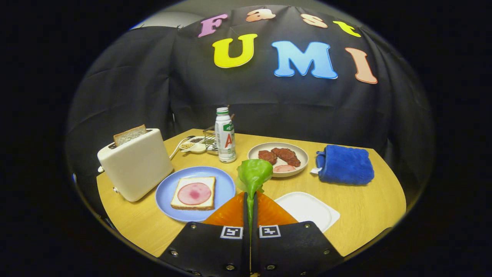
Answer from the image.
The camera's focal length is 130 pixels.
Input: In the wrist camera image, which vertical direction is the folded blue towel near (344,164) from the white tray near (307,209)? Reply with down or up.
Output: up
Input: The white tray near (307,209) is the destination. Which way should the drink bottle be pushed: left or right?
Output: right
Input: Would you say the drink bottle is narrower than 5 cm?
Output: nope
Input: Tell me whether the drink bottle needs to go down or up in the image to reach the blue plate near (165,192).
Output: down
Input: the move from the blue plate near (165,192) to the green lettuce leaf near (253,173) in camera left/right, up/down, forward/back?
Output: right by 22.1 cm, up by 10.3 cm, back by 10.1 cm
Input: For the folded blue towel near (344,164), the stationary target, which direction must the drink bottle be moved horizontally in the image?
Output: right
Input: compared to the folded blue towel near (344,164), is the green lettuce leaf closer to or farther from the camera?
Output: closer
Input: The folded blue towel near (344,164) is the target. Does the drink bottle need to go farther from the camera or closer to it to reach it? Answer with one word.
Output: closer
